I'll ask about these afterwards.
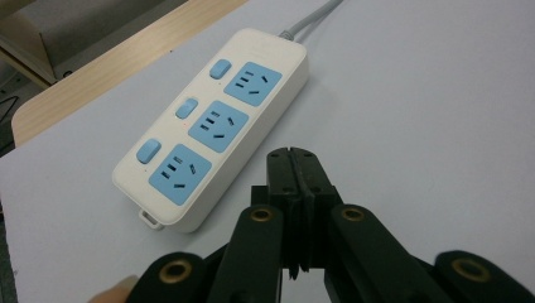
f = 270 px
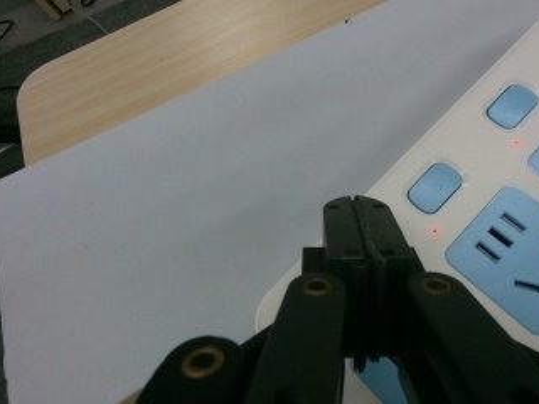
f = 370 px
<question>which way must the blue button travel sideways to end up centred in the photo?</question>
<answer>left</answer>
